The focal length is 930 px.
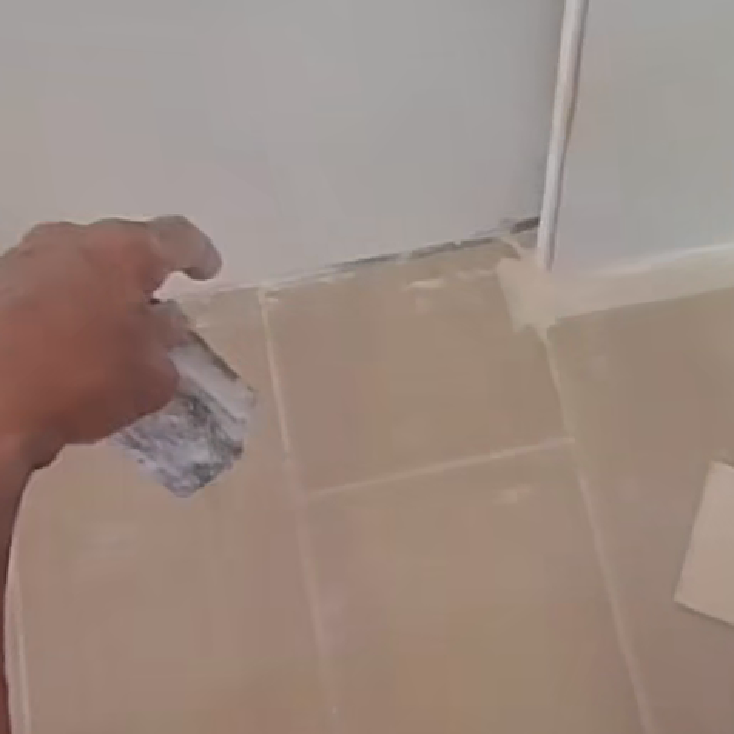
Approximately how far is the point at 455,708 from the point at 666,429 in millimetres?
267

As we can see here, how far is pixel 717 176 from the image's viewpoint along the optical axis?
730 millimetres

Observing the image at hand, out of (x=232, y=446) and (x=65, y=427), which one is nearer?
(x=65, y=427)

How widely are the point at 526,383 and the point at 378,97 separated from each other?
0.787ft

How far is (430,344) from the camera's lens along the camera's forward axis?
28.08 inches

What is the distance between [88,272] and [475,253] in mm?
424

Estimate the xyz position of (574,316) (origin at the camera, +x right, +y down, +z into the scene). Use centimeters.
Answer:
(16.0, -3.8, 71.2)

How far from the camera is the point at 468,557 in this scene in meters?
0.679

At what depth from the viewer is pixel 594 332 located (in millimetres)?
711

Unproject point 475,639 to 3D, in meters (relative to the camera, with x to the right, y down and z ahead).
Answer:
(0.079, 0.199, 0.662)

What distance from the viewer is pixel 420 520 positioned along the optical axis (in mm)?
685

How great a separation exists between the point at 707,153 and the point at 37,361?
575 mm

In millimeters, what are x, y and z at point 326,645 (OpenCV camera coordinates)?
(-28, 195, 645)

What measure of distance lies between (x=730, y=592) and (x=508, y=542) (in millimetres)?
163

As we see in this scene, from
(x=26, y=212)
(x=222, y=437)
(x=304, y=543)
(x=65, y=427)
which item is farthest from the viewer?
(x=26, y=212)

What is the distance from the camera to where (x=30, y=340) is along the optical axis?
0.331m

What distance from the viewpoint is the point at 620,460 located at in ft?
2.265

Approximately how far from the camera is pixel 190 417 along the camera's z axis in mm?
441

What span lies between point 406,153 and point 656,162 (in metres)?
0.201

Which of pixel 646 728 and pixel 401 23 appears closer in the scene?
pixel 646 728

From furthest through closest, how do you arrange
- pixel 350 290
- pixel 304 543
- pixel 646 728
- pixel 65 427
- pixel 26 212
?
pixel 26 212
pixel 350 290
pixel 304 543
pixel 646 728
pixel 65 427

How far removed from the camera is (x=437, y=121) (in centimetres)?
72.4

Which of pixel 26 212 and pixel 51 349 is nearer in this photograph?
pixel 51 349
